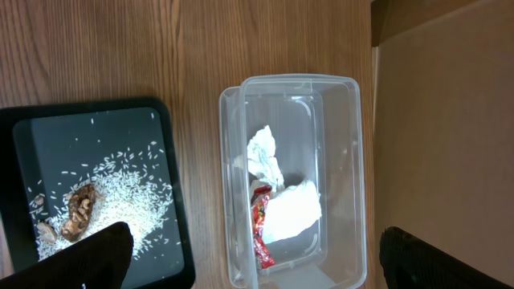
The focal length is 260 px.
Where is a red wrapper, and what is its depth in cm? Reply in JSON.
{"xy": [263, 192], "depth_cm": 37.9}
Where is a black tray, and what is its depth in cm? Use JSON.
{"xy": [27, 135], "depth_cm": 31.0}
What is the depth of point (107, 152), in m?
0.344
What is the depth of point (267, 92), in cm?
42.9
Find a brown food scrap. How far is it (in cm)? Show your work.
Position in the image: (83, 197)
Edges: (69, 240), (85, 185)
Apparent size = sqrt((85 - 69)**2 + (240 - 185)**2) = 57 px
Actual size ~ 6.9 cm
Distance = focal length * actual size / apparent size = 260 * 6.9 / 57 = 31.5 cm
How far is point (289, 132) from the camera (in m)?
0.454
